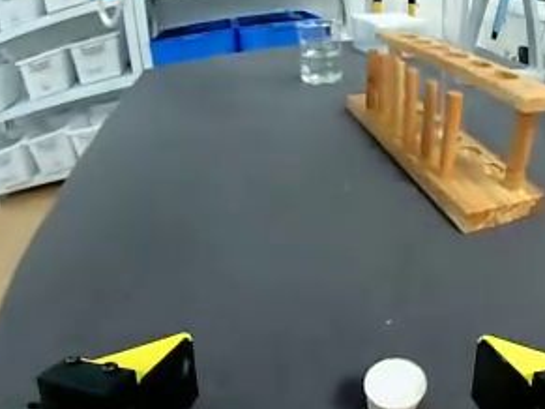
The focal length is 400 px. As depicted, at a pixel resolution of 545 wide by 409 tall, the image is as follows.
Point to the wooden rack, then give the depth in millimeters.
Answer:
(456, 122), 225 millimeters

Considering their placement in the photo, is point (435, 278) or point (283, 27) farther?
point (283, 27)

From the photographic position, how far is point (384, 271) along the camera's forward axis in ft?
0.669

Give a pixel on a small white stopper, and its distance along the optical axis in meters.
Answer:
[396, 393], 0.117 meters

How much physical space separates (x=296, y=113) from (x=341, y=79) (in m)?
0.147

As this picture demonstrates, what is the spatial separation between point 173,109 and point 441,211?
0.376 m

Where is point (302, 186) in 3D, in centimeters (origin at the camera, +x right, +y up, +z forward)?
(2.2, 1.3, 29.1)

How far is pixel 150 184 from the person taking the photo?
0.327 meters

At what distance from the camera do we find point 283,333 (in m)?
0.180

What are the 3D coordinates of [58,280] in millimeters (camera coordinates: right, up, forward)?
(-144, -49, 233)

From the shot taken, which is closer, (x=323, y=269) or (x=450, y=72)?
(x=323, y=269)

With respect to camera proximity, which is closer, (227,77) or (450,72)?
(450,72)

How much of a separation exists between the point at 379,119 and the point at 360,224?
14.9cm

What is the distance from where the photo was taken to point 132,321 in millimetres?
197

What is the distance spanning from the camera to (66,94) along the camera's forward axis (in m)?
1.833

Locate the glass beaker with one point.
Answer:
(321, 49)

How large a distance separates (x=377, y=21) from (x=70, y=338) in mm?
640

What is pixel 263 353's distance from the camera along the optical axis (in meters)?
0.171

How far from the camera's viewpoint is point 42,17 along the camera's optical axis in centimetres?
158.5

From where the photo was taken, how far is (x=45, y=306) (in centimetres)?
21.4
